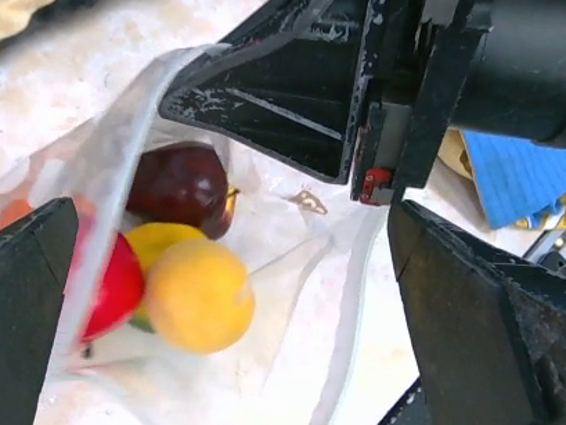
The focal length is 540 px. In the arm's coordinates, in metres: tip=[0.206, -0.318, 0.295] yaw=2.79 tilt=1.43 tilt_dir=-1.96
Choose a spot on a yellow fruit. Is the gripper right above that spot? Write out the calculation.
Yellow fruit: pixel (199, 302)
Where the gripper would land: (126, 371)
Offset right in the image ≈ 0.027 m
Offset up in the image ≈ 0.022 m
Image right, in the arm's axes = (cos(yaw), sin(yaw)) = (cos(2.79), sin(2.79)) = (-0.939, 0.344)
Image up, in the arm's axes = (-sin(yaw), cos(yaw)) = (-0.344, -0.939)
Move = offset right * image right + offset up * image up = 0.027 * (-0.939, 0.344) + 0.022 * (-0.344, -0.939) = (-0.033, -0.011) m
New position = tip + move = (0.206, -0.318) + (-0.033, -0.011) = (0.173, -0.329) m
Distance to move = sqrt((-0.033)^2 + (-0.011)^2) = 0.035 m
Lined up (within 0.02 m)? 0.035 >= 0.02, so no
